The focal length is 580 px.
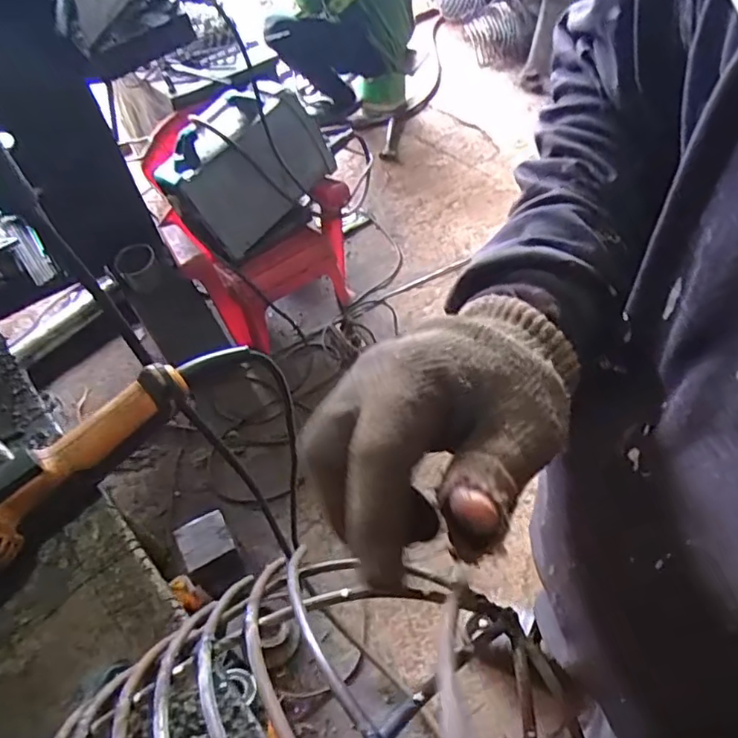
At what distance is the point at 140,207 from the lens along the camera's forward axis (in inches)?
51.58

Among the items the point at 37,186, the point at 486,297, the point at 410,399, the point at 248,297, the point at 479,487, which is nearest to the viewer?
the point at 479,487

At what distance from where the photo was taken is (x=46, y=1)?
1003 mm

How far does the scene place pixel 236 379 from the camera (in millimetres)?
1488

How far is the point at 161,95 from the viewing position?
4.664 ft

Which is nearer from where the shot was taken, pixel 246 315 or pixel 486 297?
pixel 486 297

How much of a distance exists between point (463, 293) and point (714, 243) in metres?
0.126

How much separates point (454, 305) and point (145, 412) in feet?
0.660

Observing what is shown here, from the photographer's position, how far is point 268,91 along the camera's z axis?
134.0 centimetres

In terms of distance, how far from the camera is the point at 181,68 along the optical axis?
140.1 centimetres

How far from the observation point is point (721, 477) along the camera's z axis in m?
0.220

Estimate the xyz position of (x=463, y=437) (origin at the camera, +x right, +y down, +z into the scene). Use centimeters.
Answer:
(3.5, 2.6, 21.9)

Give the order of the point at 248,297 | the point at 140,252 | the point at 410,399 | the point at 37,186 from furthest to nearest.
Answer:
the point at 248,297 > the point at 140,252 > the point at 37,186 > the point at 410,399

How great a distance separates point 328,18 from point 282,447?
1.340 m

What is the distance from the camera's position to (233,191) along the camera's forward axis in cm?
135.9

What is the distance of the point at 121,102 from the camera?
146.9cm

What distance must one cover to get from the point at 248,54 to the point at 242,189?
35.4cm

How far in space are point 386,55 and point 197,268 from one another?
45.19 inches

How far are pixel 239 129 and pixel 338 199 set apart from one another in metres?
0.324

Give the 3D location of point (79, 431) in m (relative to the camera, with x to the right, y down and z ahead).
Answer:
(-0.175, 0.038, 0.353)

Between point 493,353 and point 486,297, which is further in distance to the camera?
point 486,297

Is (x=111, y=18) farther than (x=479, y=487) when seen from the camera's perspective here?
Yes

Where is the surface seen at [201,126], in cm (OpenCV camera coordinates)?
(-35.6, -51.7, 124.5)
